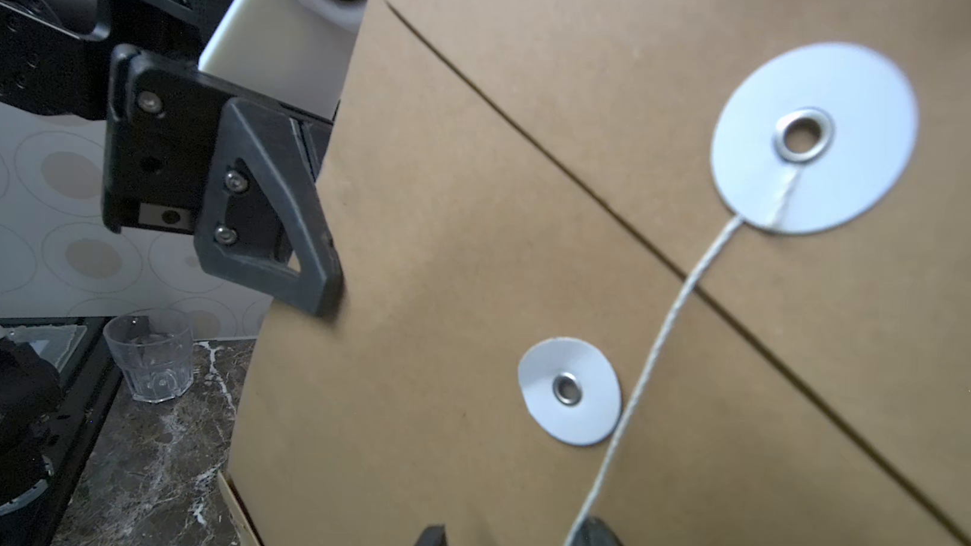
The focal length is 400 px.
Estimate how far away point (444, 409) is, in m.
0.117
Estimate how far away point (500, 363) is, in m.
0.104
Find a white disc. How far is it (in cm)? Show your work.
Location: (835, 78)
Opposite edges: (751, 74), (877, 201)
Size in pixels = √((877 − 751)² + (201 − 74)²) = 179 px
True size ≈ 2.7 cm
Depth = focal length × true size / size in pixels = 400 × 2.7 / 179 = 6.0 cm
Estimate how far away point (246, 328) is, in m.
0.711
